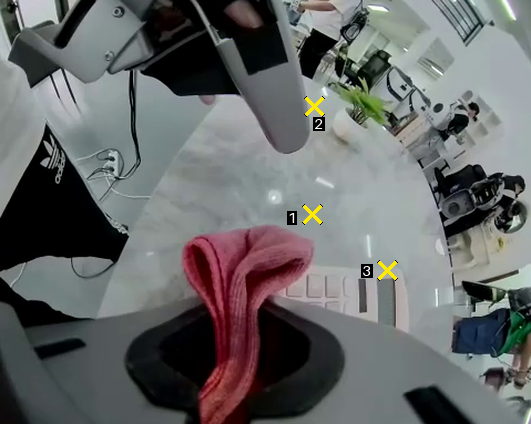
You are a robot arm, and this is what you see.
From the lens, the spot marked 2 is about 0.306 m away.
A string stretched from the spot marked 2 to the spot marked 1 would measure 0.254 m.
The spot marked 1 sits 0.183 m from the camera.
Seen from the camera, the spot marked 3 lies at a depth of 0.146 m.
